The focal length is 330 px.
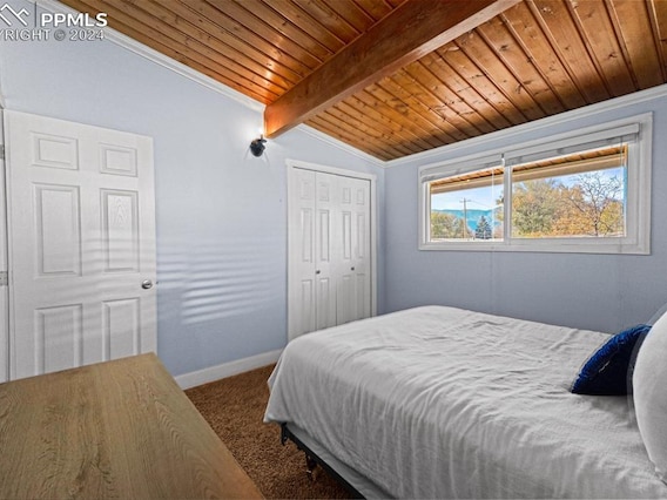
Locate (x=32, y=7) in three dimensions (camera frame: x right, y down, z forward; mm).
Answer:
(-1951, -1572, 2166)

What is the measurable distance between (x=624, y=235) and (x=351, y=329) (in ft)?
7.40

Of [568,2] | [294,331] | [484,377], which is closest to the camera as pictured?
[484,377]

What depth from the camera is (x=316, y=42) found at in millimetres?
2323

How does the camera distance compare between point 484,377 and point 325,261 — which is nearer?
point 484,377

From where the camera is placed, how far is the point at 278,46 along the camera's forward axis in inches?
93.6

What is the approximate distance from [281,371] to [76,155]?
201 centimetres

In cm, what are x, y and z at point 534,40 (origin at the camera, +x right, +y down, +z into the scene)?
(125, -130, 205)

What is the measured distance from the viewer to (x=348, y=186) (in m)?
3.99

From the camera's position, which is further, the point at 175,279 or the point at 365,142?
the point at 365,142

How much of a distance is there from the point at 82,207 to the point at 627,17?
3.50m

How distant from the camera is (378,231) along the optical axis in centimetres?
432

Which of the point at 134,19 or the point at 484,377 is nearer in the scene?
the point at 484,377

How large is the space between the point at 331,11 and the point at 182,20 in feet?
3.34

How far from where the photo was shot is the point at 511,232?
315cm

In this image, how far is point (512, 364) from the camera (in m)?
1.44

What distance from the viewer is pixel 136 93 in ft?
8.39

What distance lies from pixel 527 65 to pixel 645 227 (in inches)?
56.7

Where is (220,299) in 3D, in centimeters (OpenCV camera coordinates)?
(-101, 45, 297)

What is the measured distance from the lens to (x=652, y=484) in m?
0.76

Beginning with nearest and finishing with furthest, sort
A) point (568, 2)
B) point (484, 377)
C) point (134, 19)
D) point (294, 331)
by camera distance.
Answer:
point (484, 377), point (568, 2), point (134, 19), point (294, 331)

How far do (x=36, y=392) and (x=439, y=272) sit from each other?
134 inches

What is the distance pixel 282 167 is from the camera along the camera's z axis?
3.39 metres
